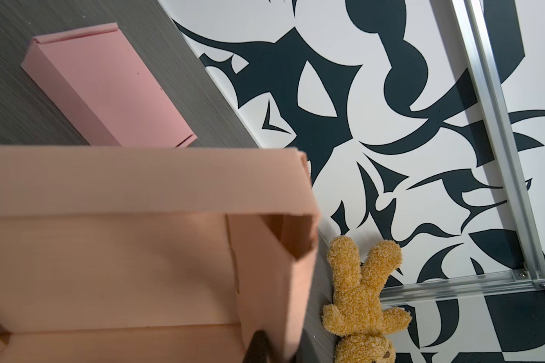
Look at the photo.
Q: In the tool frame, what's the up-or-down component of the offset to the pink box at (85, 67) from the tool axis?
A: 74 millimetres up.
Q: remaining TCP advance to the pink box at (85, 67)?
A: 247 millimetres.
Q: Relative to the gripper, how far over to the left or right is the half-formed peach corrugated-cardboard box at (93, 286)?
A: 88 millimetres left.
